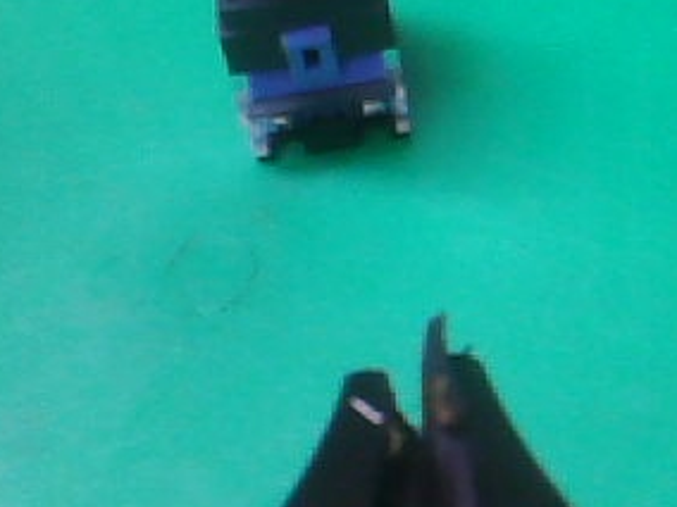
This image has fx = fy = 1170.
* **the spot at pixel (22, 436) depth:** 18.9 centimetres.
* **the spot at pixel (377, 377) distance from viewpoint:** 10.9 centimetres.
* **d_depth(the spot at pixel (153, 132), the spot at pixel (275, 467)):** 4.2 centimetres.
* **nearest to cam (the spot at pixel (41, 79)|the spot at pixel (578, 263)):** The spot at pixel (578, 263).
